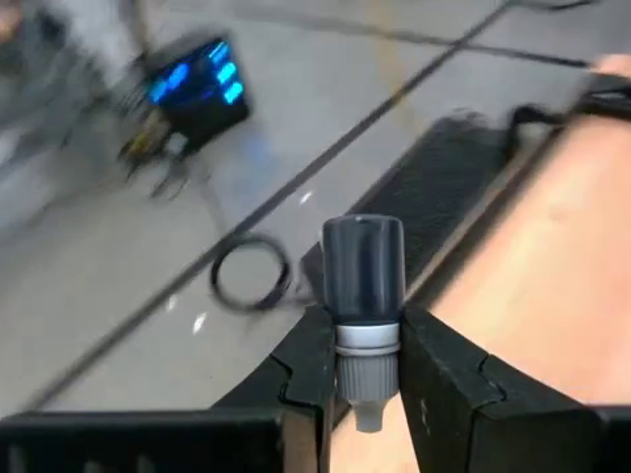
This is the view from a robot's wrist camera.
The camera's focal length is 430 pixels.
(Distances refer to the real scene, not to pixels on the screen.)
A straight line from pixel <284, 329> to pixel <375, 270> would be 1.42m long.
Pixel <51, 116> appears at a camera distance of 2.42m.
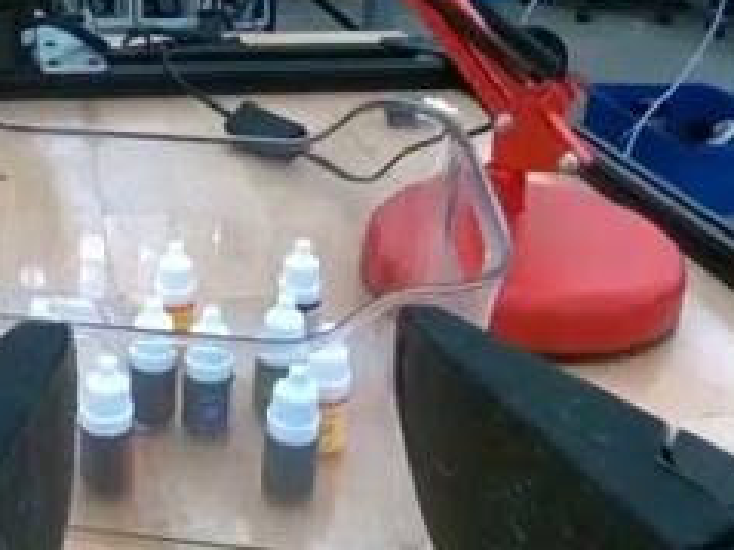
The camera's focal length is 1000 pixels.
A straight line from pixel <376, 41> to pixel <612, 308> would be 0.47m long.
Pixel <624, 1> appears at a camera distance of 5.08m.
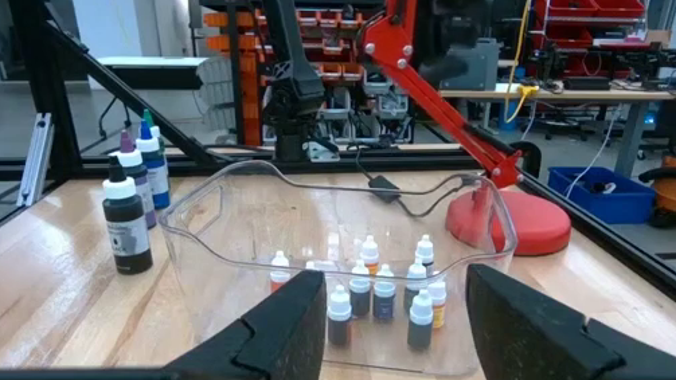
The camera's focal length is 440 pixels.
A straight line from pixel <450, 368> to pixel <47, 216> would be 0.56m long.
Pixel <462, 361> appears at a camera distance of 0.30m.
